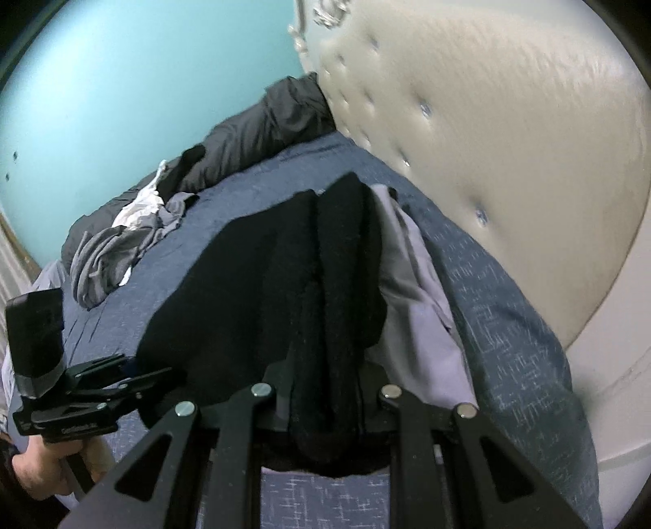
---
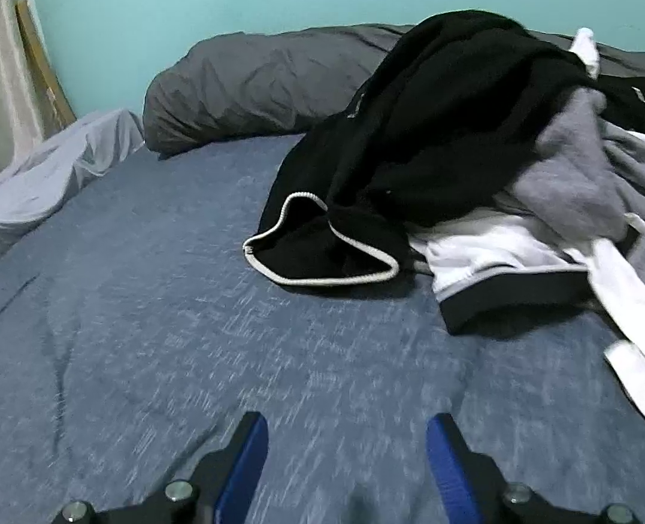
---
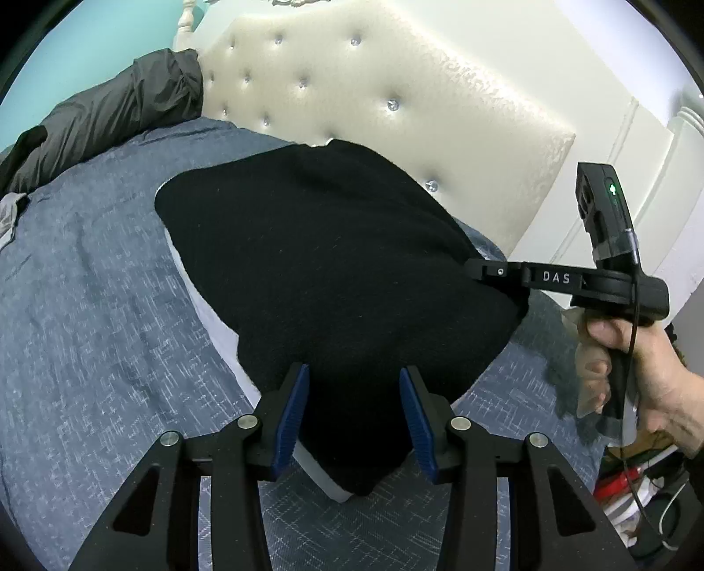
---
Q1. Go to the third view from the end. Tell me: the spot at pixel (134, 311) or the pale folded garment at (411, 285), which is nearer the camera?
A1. the pale folded garment at (411, 285)

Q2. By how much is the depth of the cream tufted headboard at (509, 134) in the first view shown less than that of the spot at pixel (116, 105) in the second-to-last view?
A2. 108.1 cm

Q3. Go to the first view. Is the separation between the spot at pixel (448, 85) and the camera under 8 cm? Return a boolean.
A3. false

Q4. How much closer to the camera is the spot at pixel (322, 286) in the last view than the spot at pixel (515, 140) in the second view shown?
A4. 10.2 cm

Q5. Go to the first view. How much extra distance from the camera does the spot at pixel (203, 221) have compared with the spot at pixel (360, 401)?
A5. 59.1 cm

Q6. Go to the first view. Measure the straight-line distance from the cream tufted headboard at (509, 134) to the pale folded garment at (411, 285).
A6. 13.9 cm

